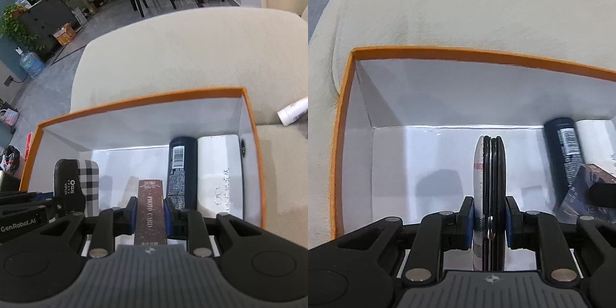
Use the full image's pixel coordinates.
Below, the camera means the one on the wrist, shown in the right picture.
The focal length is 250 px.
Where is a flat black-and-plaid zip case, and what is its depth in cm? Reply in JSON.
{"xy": [489, 187], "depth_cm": 13.6}
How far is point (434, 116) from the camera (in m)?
0.256
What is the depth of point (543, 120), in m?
0.291
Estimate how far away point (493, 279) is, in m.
0.060
